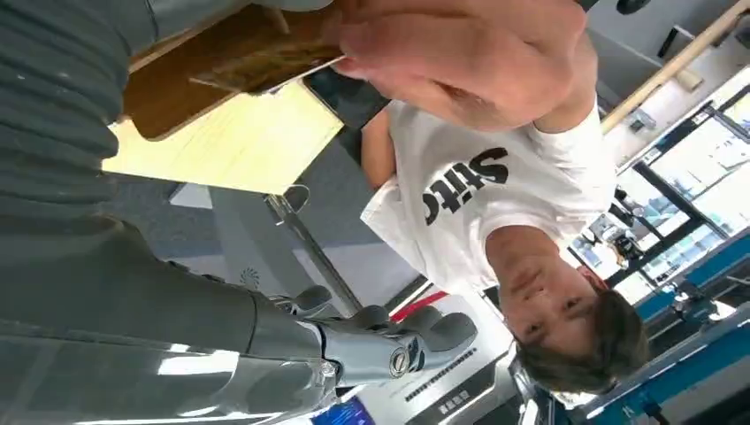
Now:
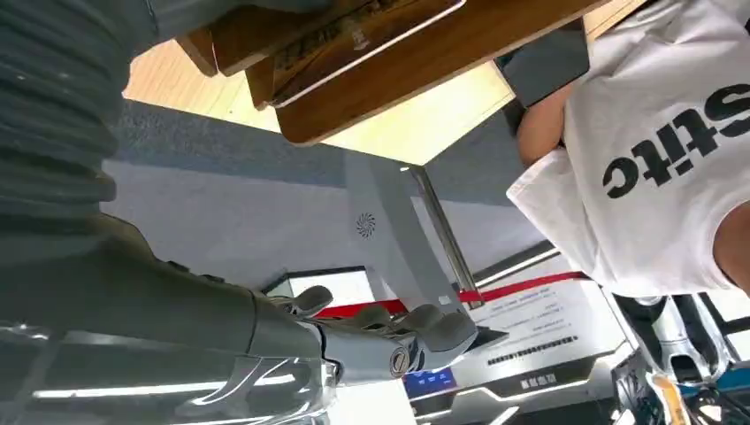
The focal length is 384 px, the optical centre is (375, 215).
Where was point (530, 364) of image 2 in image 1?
[443, 388]
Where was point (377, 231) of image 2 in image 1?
[262, 284]
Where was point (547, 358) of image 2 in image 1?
[456, 376]
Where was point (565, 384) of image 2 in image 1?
[478, 396]
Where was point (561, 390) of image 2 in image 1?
[476, 404]
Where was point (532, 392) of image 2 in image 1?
[453, 414]
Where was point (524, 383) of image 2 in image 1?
[442, 408]
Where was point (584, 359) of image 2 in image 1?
[486, 367]
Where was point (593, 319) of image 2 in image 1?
[484, 327]
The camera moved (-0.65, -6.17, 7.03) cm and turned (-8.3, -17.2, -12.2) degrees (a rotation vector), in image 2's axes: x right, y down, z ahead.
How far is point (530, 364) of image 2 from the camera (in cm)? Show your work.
Same point in image 1: (443, 388)
Lens distortion: small
Without the rotation = (443, 388) rotated by (8.3, 17.2, 12.2) degrees = (528, 360)
Parallax in y = 360 - 364 = -4 px, too small to triangulate
Depth by eye ~ 681.2 cm
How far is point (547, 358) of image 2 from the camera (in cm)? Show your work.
Same point in image 1: (456, 376)
Lens distortion: small
Without the rotation = (456, 376) rotated by (8.3, 17.2, 12.2) degrees = (546, 353)
Parallax in y = 353 - 358 = -5 px, too small to triangulate
Depth by eye ~ 667.6 cm
